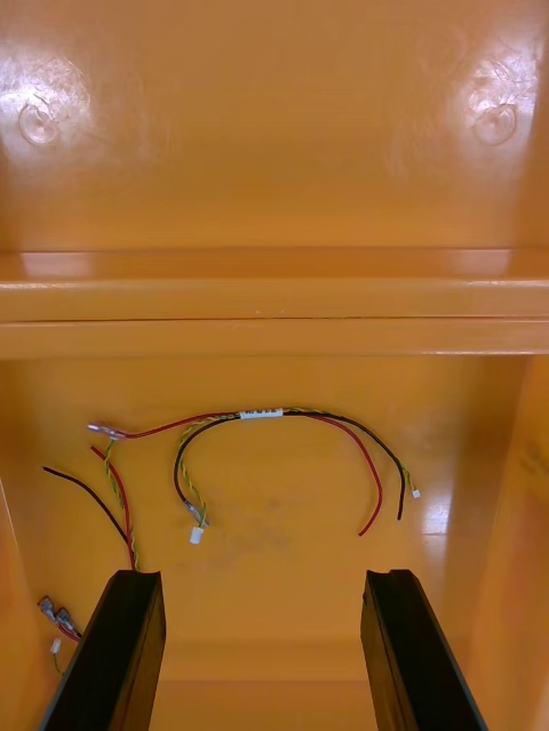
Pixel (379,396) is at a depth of 25 cm.
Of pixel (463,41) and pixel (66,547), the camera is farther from pixel (66,547).
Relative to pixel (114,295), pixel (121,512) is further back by 11 cm.
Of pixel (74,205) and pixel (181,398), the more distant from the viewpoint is pixel (181,398).
